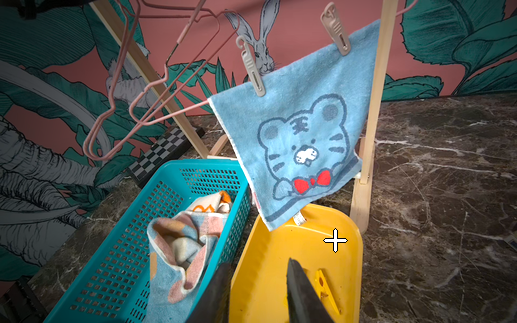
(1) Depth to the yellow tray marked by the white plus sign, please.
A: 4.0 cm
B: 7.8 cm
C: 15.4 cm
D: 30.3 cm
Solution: D
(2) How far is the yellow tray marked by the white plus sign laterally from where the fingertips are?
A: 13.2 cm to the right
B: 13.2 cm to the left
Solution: A
